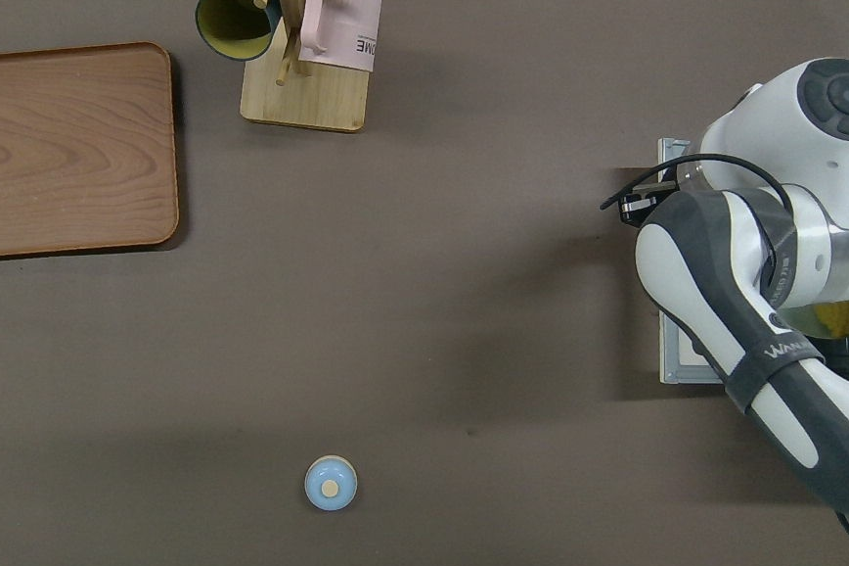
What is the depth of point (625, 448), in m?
0.839
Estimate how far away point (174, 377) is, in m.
0.844
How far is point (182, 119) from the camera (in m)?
0.868
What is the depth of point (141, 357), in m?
0.844
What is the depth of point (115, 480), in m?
0.829
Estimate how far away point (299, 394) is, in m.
0.842
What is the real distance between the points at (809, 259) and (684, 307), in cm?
9.2
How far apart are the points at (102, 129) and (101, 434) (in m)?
0.386
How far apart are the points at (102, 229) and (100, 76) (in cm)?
20.3
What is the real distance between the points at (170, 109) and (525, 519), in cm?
68.3
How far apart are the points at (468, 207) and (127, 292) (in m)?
0.448
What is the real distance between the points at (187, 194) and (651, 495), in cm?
69.6
